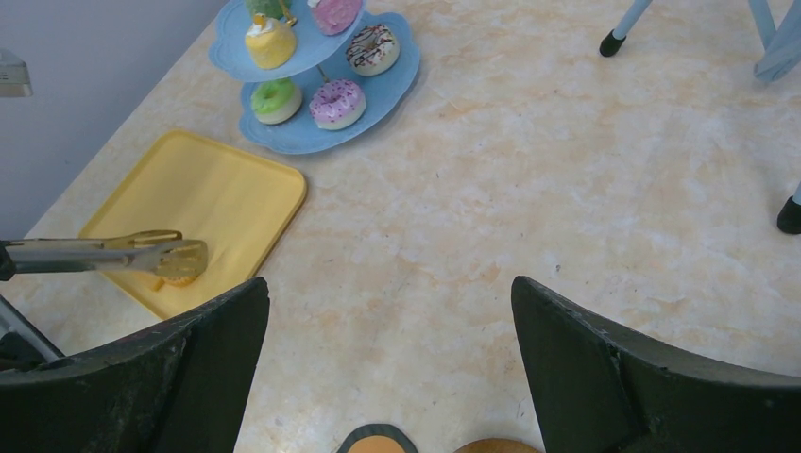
For a robot that picked up the tray @ (201, 189), which way would it carry it to reach the purple donut, left or right in the frame?
Right
Is the purple donut down or up from the tray @ (201, 189), going by the image?
Up
Left or right: in which direction does the yellow pastry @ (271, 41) need to move to be horizontally centred, with the camera kept still?
Right
Assess: is the purple donut too wide for a finger spread of 1.5 inches?
Yes
Image question: is the tray @ (201, 189) up or down from the yellow pastry?
Down
